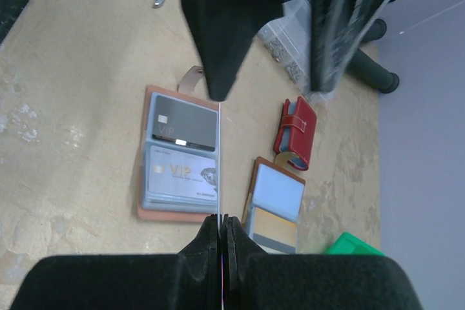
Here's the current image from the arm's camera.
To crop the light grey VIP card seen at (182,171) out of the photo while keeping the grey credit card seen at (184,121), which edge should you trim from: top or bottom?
bottom
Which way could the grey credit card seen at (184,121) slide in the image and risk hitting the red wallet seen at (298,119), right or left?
right
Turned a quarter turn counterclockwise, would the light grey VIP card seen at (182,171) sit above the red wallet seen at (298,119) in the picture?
no
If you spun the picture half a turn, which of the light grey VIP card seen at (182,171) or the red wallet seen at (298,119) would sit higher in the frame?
the light grey VIP card
